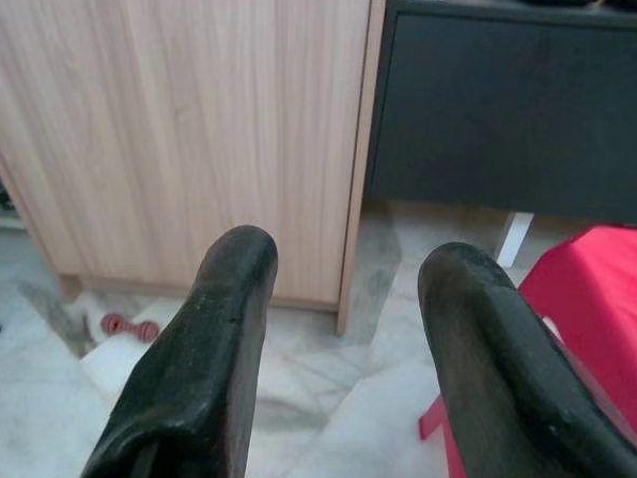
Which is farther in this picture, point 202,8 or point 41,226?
point 41,226

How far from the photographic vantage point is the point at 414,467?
65.5 centimetres

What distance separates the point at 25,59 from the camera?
1.834 ft

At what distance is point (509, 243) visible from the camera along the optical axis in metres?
0.975

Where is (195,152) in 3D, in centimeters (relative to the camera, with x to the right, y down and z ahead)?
(-17.7, -12.3, 61.8)

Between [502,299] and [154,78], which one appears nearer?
[502,299]

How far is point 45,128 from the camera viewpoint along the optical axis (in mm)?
620

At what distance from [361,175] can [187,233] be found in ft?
1.002

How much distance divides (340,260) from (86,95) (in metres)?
0.441

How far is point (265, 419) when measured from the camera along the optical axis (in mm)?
701

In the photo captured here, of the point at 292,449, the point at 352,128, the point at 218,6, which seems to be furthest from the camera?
the point at 292,449

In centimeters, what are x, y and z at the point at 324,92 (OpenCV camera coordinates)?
(0.7, -18.3, 54.7)

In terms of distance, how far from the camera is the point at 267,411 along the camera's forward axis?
2.338ft

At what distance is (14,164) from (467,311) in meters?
0.778

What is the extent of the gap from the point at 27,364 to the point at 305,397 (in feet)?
1.620

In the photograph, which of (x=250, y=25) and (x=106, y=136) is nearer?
(x=250, y=25)

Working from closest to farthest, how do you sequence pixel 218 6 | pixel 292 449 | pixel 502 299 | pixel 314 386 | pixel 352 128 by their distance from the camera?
1. pixel 502 299
2. pixel 218 6
3. pixel 352 128
4. pixel 292 449
5. pixel 314 386

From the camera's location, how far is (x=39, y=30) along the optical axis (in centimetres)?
53.4

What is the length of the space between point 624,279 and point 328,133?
371 millimetres

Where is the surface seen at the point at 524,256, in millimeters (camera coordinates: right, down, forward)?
(494, 42, 1046)

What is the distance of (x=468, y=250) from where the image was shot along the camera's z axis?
0.314 ft

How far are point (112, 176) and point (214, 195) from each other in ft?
0.519

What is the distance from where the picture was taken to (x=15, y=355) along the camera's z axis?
76.6 centimetres
